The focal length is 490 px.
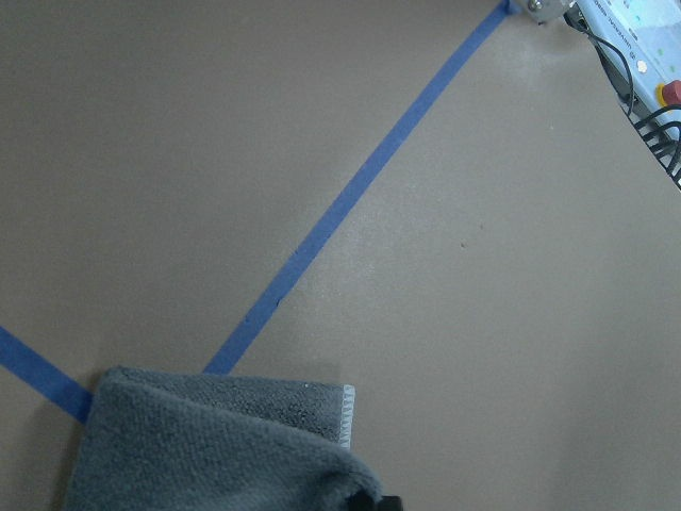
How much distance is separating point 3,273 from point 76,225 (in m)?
0.031

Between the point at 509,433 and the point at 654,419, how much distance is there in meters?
0.149

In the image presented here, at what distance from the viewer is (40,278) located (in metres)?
0.192

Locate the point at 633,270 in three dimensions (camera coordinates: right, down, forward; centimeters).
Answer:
(22.4, 1.0, 37.7)

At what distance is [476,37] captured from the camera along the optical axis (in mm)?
335

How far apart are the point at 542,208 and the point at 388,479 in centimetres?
20.5

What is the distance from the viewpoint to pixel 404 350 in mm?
267

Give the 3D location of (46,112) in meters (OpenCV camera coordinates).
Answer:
(-0.121, -0.060, 0.202)

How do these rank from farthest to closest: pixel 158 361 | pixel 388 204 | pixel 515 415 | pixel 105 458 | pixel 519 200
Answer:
pixel 519 200 > pixel 515 415 > pixel 388 204 > pixel 158 361 > pixel 105 458

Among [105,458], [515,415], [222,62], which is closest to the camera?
[105,458]

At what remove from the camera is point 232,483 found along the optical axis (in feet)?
0.595

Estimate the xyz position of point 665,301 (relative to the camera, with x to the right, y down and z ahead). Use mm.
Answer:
(258, 35, 391)

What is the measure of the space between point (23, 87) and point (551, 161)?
318mm

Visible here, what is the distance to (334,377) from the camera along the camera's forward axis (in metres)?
0.246

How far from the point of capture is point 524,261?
0.322 meters

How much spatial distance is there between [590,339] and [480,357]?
0.102 metres

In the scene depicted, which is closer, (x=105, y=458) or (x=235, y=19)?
(x=105, y=458)

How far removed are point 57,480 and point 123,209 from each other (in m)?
0.108

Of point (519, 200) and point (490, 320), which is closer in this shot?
point (490, 320)

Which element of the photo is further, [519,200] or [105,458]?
[519,200]

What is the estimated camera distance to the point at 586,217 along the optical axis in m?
0.361

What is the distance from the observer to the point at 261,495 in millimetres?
182

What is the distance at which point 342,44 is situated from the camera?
0.919 ft
